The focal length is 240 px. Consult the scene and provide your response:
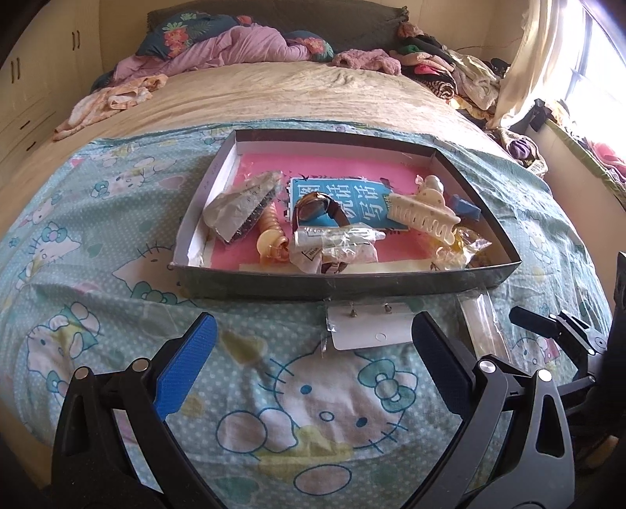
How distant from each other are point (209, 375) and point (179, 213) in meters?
0.163

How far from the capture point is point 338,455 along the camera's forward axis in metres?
0.111

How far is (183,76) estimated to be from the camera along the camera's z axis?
0.840 m

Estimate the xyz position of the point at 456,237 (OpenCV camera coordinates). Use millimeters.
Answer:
(143, -13, 209)

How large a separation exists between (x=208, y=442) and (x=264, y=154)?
31.8 centimetres

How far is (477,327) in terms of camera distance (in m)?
0.161

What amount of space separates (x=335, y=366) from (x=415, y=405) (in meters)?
0.067

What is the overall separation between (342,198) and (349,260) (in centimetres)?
10.7

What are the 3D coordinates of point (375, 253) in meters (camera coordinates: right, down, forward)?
(0.046, 0.003, 0.171)

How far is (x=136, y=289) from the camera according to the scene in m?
0.154

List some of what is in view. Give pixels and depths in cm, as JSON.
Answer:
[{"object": "tray", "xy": [340, 284], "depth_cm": 15.4}, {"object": "white earring card", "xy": [369, 326], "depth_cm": 15.5}]

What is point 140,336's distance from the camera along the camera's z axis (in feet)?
0.443

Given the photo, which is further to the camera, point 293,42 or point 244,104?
point 293,42

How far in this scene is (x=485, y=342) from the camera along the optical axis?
0.496 feet

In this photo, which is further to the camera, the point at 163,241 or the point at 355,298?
the point at 163,241

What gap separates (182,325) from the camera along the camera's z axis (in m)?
0.143

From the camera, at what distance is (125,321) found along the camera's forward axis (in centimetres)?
13.6

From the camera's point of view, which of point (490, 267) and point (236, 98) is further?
point (236, 98)
